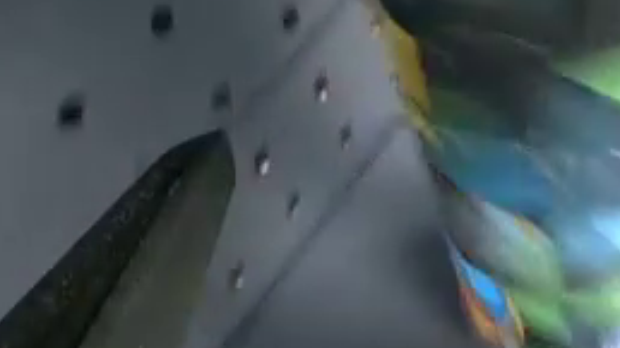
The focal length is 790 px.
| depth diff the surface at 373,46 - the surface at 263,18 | 0.04 metres |
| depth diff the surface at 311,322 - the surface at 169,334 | 0.12 metres |
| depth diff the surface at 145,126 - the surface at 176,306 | 0.06 metres |
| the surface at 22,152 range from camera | 0.15 metres |
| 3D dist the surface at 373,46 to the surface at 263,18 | 0.05 metres |
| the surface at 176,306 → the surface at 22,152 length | 0.06 metres |
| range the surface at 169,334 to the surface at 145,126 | 0.07 metres |
